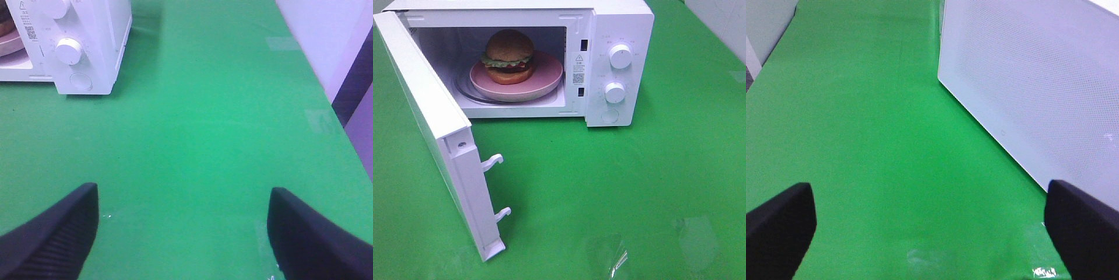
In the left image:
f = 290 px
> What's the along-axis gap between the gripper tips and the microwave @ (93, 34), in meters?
About 0.35 m.
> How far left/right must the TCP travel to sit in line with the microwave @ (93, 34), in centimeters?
Left 13 cm.
